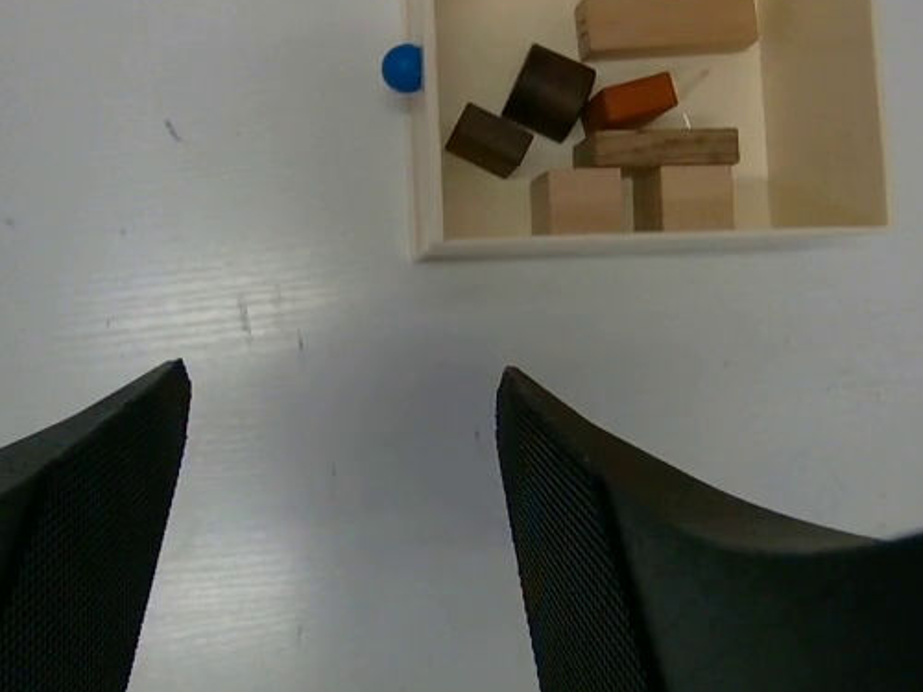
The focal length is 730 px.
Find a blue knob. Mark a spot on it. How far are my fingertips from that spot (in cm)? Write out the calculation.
Where the fingertips would meet: pixel (337, 374), depth ≈ 14.9 cm
Blue knob: pixel (403, 61), depth ≈ 27.8 cm
Ahead = object depth − fingertip depth = 27.8 − 14.9 = 12.9 cm
Right of the fingertips ≈ 2.0 cm
Down from the fingertips ≈ -10.5 cm
Distance = √(ahead² + right² + down²) = √(12.9² + 2.0² + (-10.5)²) = 16.8 cm
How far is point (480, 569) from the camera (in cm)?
31.2
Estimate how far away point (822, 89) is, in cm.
28.4
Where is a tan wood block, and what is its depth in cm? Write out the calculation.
Position in the image: (576, 202)
Opposite edges: (532, 203), (623, 200)
Apparent size = √((623 − 532)² + (203 − 200)²) = 91 px
Physical size ≈ 3.6 cm
Depth = focal length × physical size / apparent size = 730 × 3.6 / 91 = 28.9 cm
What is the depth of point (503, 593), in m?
0.312
